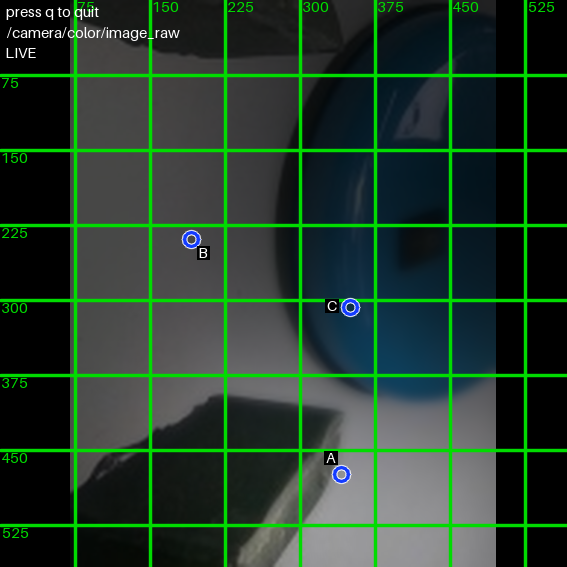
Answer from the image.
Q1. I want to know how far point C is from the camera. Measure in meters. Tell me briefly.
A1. About 0.195 metres from the camera.

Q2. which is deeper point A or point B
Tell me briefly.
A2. Point A is deeper.

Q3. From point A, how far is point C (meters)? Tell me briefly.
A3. About 0.079 metres apart.

